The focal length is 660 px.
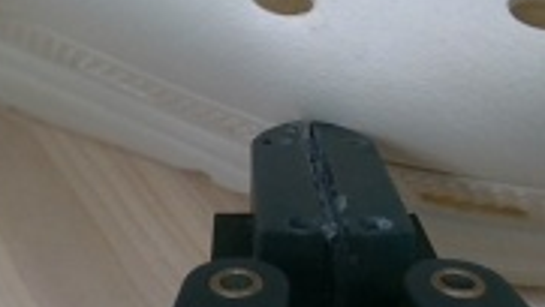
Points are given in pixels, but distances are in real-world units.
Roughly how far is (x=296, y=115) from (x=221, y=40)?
1.7 cm

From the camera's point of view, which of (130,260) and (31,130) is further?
(31,130)

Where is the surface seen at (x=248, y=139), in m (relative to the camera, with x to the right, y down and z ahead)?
(-0.005, -0.003, 0.126)

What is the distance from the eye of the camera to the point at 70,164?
16.9cm

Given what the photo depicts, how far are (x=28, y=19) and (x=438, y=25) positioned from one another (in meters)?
0.091

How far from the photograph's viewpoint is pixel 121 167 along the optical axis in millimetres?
165

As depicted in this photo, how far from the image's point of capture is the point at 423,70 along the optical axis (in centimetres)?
9.5

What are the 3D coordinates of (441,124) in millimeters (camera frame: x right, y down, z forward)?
(24, -4, 96)

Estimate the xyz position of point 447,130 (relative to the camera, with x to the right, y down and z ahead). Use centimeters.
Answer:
(2.5, -0.3, 9.6)

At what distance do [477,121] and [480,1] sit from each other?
18mm

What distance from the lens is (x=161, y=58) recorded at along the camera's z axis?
122mm

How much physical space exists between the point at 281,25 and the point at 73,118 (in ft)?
0.280

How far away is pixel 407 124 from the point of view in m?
0.097

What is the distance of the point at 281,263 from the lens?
79 mm

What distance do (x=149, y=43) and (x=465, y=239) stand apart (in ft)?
0.227

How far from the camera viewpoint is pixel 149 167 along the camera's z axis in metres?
0.164

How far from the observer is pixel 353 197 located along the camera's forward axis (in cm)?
8.3

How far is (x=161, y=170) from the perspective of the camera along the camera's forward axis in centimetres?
16.3

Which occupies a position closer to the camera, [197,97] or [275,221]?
[275,221]

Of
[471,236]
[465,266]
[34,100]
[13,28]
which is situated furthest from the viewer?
[34,100]

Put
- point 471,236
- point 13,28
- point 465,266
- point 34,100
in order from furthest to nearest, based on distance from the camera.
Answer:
point 34,100 → point 13,28 → point 471,236 → point 465,266

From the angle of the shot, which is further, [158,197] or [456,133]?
[158,197]
